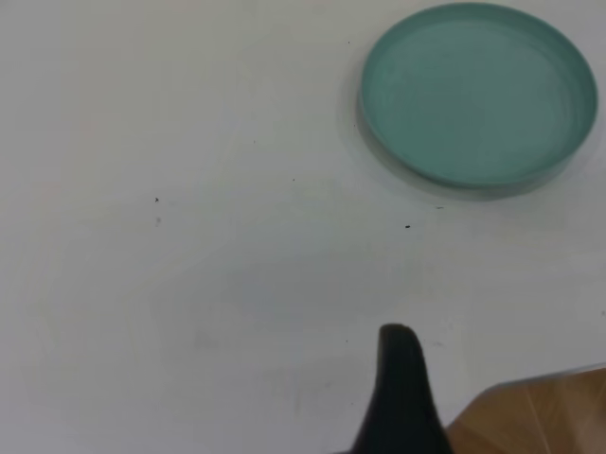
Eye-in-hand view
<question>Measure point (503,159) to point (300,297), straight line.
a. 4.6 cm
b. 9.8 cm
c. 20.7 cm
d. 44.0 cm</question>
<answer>c.</answer>
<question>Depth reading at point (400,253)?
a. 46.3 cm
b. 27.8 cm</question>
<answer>a.</answer>
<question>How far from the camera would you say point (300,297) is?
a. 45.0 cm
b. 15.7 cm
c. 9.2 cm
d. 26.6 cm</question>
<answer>a.</answer>
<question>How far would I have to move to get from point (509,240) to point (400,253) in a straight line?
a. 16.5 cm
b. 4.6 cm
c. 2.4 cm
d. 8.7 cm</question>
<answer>d.</answer>
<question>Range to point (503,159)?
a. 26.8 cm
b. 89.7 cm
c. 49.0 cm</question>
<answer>c.</answer>
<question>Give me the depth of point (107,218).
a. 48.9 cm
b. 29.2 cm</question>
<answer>a.</answer>
